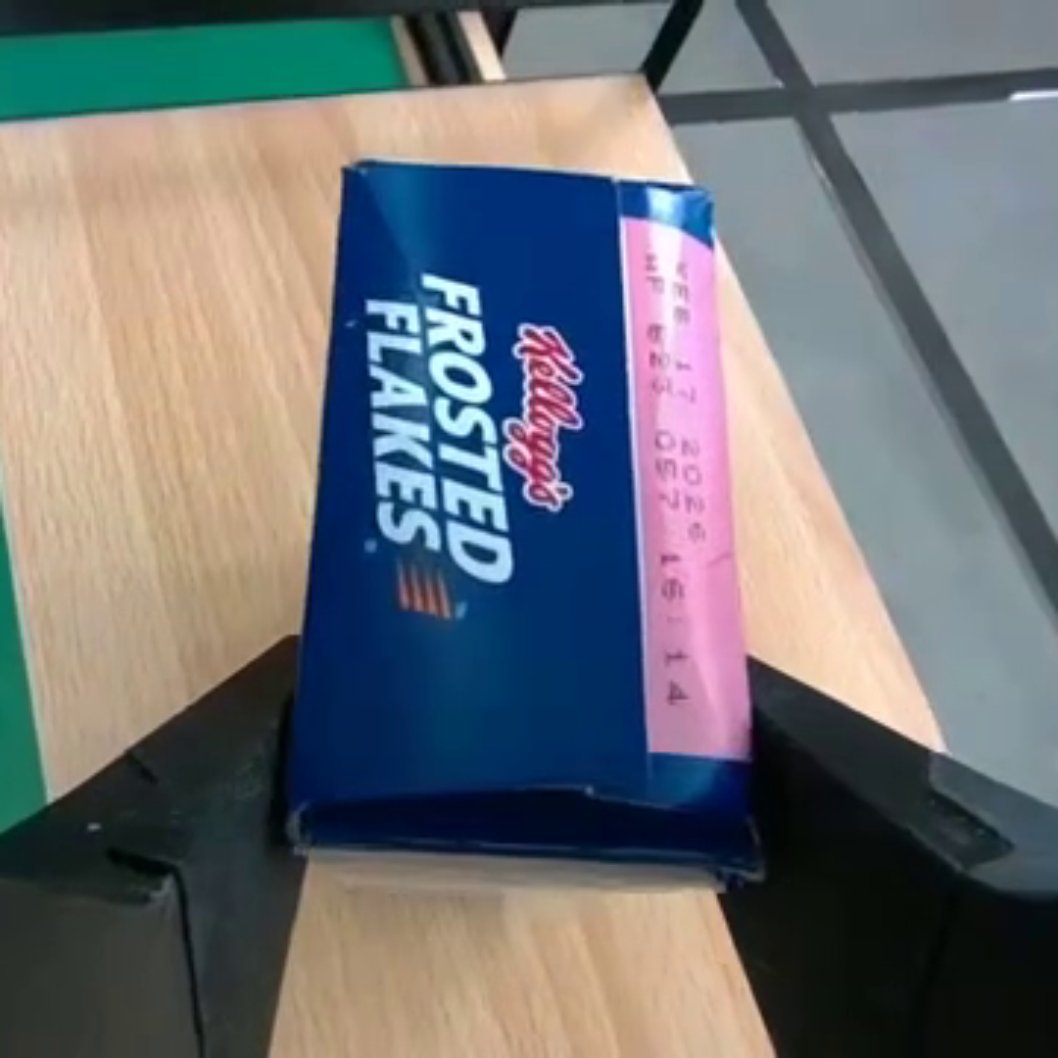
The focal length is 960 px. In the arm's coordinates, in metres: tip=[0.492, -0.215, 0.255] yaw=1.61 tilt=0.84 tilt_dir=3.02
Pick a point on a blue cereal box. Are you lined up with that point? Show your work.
Blue cereal box: pixel (521, 504)
Spot straight below the gripper: (519, 686)
Error right in the image ≈ -0.007 m
Error up in the image ≈ 0.008 m
Image right, in the arm's axes = (cos(yaw), sin(yaw)) = (cos(1.61), sin(1.61)) = (-0.039, 0.999)
Image up, in the arm's axes = (-sin(yaw), cos(yaw)) = (-0.999, -0.039)
Move = error right × image right + error up × image up = -0.007 × (-0.039, 0.999) + 0.008 × (-0.999, -0.039) = (-0.008, -0.007) m
Goal = tip + move = (0.492, -0.215) + (-0.008, -0.007) = (0.484, -0.222) m
Length of the move = √((-0.008)² + (-0.007)²) = 0.011 m
Lined up (within 0.02 m)? 0.011 < 0.02, so yes
